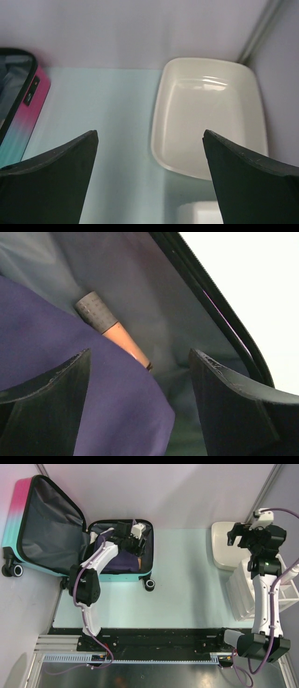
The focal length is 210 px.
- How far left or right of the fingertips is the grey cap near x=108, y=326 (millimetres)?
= left 37
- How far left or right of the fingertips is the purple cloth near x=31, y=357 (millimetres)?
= left 97
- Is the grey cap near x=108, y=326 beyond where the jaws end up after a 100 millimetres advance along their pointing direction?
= No
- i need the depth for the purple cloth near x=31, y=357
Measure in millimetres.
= 187
